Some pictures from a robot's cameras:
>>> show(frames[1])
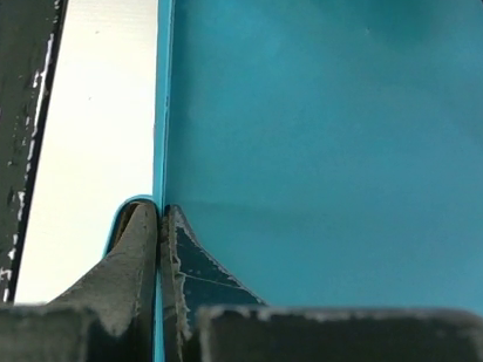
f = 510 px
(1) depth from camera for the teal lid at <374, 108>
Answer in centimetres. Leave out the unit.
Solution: 17.5
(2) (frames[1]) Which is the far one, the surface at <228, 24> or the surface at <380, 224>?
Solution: surface at <380, 224>
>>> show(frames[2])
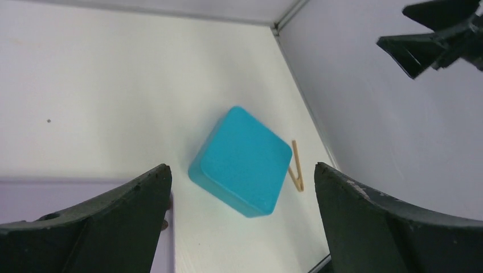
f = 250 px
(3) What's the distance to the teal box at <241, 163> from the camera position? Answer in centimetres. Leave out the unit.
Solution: 50.0
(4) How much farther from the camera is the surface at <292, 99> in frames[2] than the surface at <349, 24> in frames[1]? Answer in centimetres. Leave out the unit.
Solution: 60.2
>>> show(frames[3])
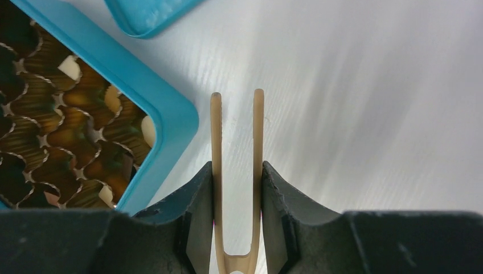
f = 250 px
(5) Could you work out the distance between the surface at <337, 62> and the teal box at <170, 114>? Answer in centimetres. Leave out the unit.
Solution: 12.4
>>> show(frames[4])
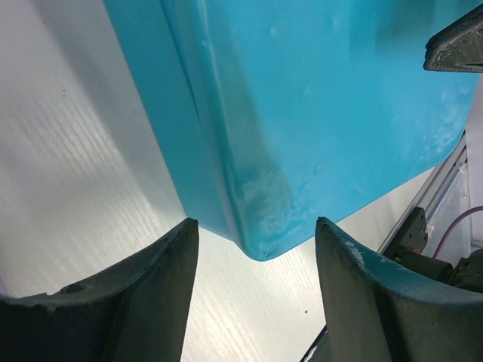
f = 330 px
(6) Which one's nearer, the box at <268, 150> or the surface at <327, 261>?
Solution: surface at <327, 261>
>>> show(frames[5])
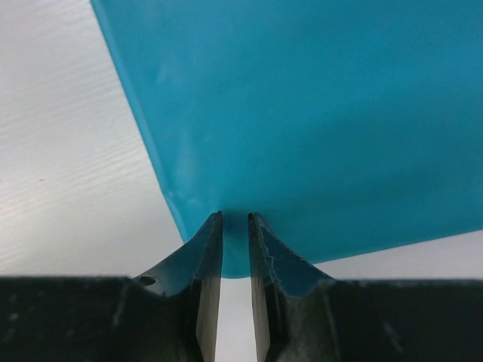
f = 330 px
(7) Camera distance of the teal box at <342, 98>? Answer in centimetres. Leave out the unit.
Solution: 17.5
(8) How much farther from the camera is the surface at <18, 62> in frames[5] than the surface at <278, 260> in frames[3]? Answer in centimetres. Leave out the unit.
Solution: 11.1
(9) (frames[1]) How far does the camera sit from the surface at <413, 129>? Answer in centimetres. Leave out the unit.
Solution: 18.5
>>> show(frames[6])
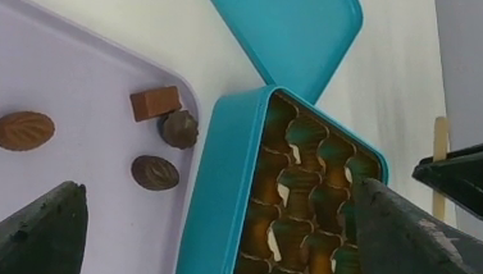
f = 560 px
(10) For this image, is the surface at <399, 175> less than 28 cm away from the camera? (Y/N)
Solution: N
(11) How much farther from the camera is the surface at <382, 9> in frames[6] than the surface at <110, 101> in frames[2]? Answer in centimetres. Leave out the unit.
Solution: 21.8
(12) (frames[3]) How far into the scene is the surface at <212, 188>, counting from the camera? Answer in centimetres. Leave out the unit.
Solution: 11.6
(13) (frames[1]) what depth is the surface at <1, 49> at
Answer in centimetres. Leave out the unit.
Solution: 43.1
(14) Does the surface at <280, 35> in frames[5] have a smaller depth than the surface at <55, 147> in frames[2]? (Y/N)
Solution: Y
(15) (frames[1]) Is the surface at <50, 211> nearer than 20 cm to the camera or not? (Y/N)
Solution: N
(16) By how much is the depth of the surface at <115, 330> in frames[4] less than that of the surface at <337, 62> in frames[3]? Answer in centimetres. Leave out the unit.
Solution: 11.3
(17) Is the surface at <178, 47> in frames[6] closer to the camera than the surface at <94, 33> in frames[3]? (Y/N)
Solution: N
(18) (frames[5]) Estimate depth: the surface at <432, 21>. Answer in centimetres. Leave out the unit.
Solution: 16.3
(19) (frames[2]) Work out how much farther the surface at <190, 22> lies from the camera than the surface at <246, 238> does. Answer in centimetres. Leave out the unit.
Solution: 12.8
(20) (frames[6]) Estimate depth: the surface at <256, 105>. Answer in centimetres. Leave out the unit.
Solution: 42.6
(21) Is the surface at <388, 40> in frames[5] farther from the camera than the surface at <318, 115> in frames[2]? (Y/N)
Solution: N
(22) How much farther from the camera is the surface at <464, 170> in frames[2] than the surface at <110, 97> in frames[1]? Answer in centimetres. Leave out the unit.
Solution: 17.2
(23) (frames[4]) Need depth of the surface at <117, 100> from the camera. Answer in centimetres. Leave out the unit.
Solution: 17.5
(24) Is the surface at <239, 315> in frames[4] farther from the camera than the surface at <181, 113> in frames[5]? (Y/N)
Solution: Y
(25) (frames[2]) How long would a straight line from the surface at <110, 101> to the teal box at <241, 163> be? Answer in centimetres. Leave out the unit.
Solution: 27.8
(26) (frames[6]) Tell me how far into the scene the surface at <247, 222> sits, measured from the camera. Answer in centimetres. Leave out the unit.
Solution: 42.3
